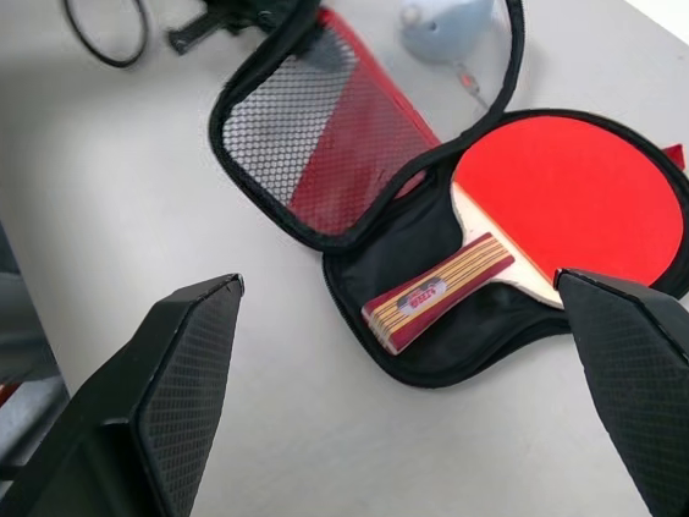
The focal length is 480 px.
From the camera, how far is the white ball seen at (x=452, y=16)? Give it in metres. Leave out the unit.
0.36
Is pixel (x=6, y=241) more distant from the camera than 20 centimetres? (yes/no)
Yes
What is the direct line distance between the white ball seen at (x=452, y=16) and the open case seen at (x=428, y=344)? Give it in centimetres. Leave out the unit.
25
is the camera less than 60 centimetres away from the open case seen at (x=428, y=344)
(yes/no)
Yes
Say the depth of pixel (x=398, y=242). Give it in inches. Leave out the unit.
12
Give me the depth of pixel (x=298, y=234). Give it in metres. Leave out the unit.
0.28
